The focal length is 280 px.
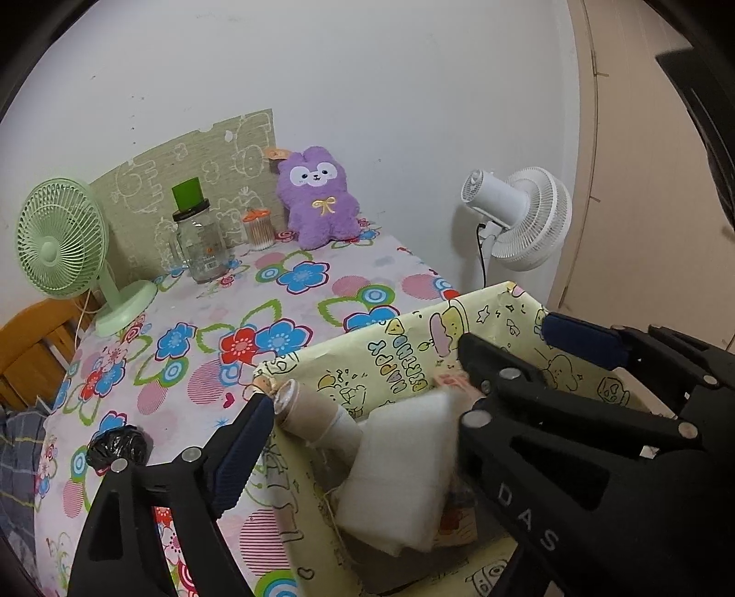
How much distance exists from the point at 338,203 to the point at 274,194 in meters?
0.172

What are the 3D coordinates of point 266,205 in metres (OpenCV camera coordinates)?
(-0.225, -0.250, 0.546)

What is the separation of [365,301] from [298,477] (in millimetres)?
258

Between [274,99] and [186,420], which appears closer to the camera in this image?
[186,420]

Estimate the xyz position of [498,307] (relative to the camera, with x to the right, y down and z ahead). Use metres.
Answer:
(0.097, -0.010, 0.200)

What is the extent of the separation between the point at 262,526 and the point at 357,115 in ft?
2.266

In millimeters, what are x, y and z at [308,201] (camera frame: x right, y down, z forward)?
(-110, -211, 461)

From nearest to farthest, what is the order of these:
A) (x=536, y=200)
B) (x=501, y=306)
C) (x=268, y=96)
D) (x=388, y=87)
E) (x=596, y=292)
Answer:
(x=501, y=306) < (x=268, y=96) < (x=388, y=87) < (x=536, y=200) < (x=596, y=292)

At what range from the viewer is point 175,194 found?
35.3 centimetres

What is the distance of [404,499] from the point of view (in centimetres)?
11.0

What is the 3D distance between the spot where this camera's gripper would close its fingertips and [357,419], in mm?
83

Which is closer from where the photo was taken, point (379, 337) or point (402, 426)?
point (402, 426)

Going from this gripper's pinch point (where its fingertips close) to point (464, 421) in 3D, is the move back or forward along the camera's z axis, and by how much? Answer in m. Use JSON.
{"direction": "back", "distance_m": 0.065}

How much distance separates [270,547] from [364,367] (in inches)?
6.05

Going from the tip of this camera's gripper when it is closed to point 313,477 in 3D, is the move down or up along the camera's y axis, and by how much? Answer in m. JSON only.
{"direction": "down", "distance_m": 0.059}

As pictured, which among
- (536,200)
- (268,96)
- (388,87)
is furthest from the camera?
(536,200)

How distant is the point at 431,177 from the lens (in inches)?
25.69

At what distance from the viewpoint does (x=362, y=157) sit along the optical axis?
0.561 m

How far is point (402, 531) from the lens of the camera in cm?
9.9

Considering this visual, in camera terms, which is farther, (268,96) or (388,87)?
(388,87)

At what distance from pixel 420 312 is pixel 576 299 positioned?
45.89 inches

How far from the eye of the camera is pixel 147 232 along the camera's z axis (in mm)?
451

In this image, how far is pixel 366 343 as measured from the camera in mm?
167

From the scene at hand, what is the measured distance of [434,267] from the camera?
2.738 feet

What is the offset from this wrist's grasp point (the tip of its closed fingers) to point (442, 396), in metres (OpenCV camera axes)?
(0.037, 0.004, 0.009)

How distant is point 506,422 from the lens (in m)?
0.062

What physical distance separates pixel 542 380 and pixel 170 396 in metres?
0.343
